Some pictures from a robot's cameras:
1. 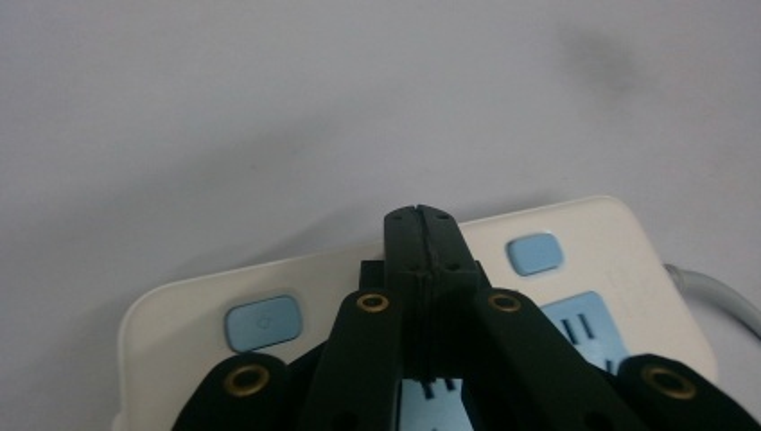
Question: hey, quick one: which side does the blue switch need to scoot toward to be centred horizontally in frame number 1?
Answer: Right.

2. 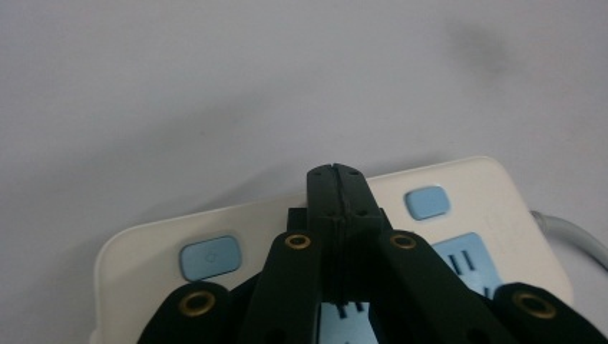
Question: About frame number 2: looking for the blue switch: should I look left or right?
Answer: Left.

